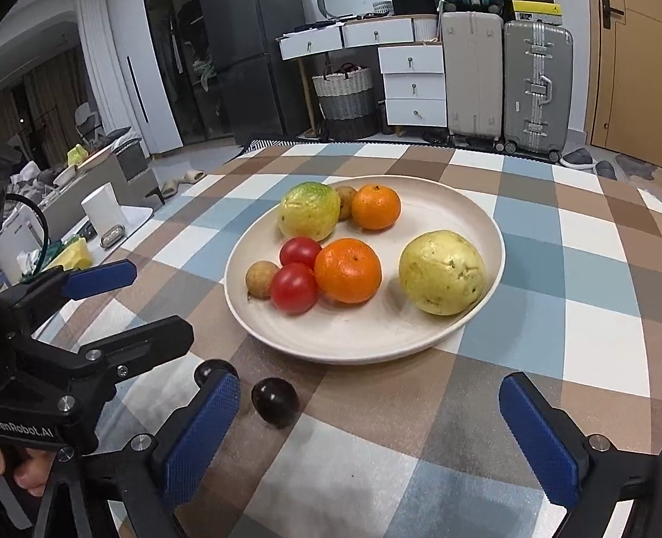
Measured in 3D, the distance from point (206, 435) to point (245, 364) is 10.0 centimeters.
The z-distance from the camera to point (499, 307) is 16.4 centimeters.
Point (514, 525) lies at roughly 7.8 centimeters from the camera.
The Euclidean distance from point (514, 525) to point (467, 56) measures 160.4 centimeters.
